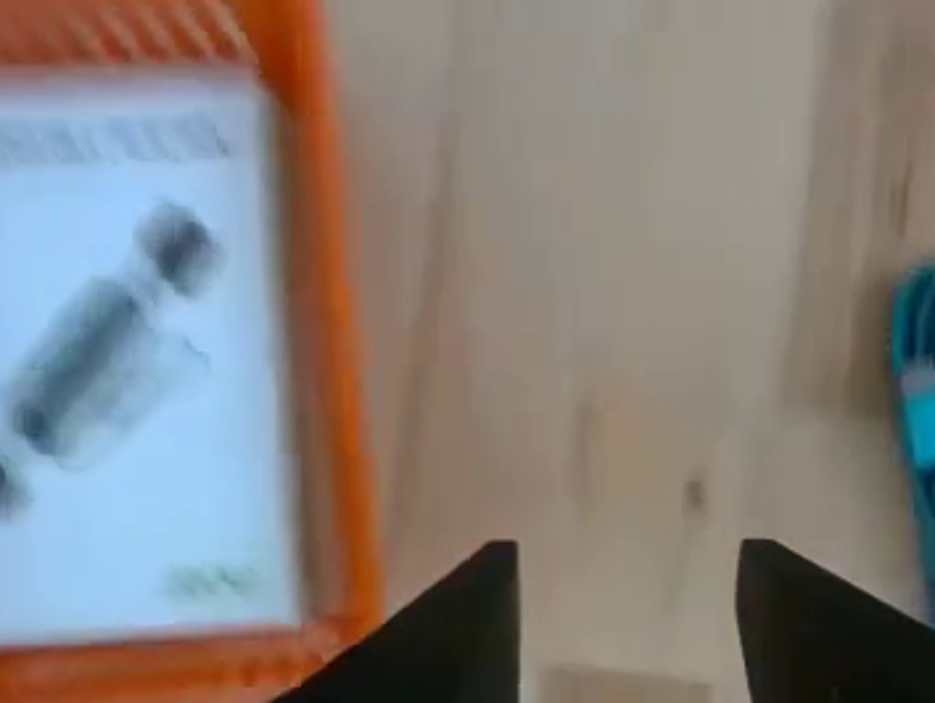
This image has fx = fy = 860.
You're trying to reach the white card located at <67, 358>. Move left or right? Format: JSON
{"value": "left"}
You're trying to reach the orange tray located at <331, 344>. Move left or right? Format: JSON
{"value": "left"}
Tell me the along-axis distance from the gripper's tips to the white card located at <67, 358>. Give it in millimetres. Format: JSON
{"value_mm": 81}
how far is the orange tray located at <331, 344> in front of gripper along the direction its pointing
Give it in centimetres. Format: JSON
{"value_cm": 9}
